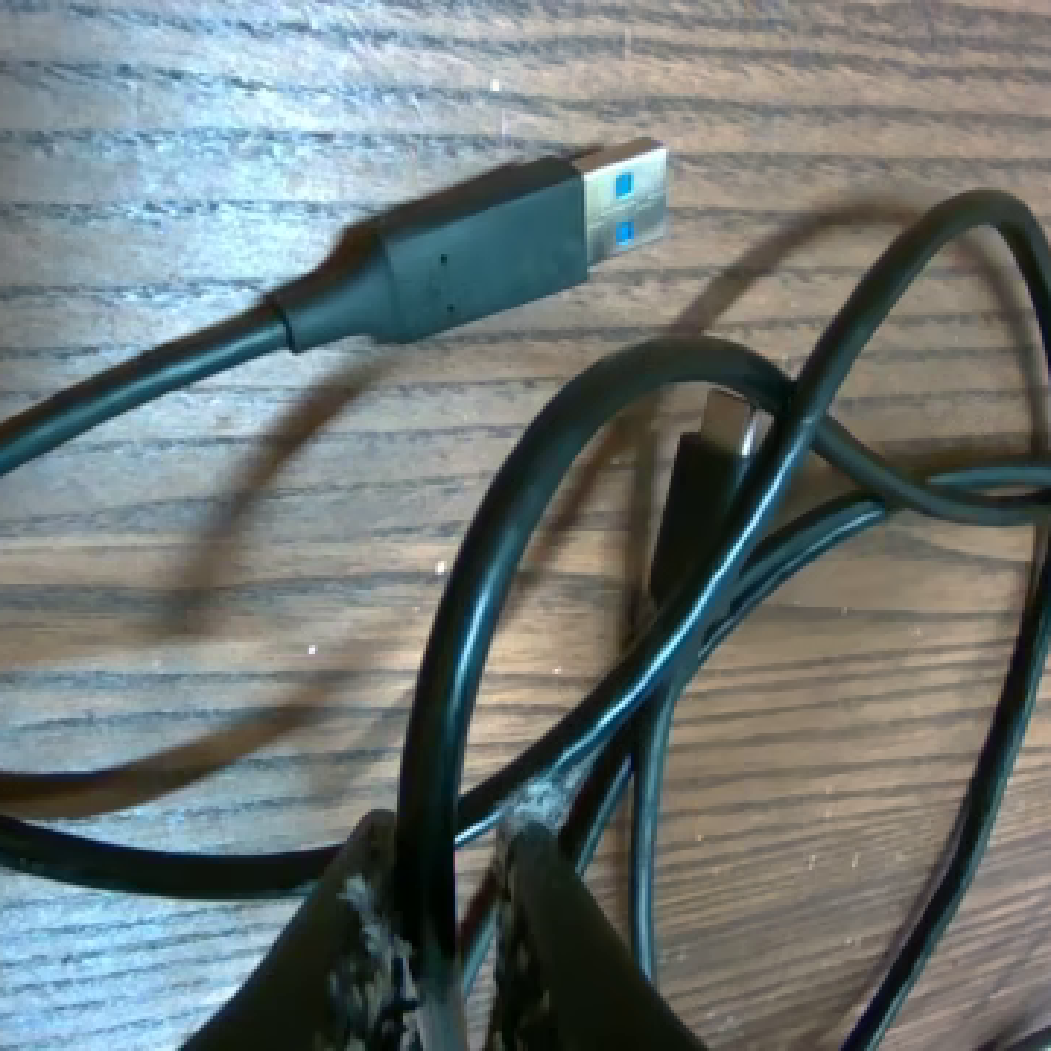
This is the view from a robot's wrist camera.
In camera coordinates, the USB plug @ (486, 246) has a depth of 0.105 metres.
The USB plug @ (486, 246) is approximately 0.014 metres in width.
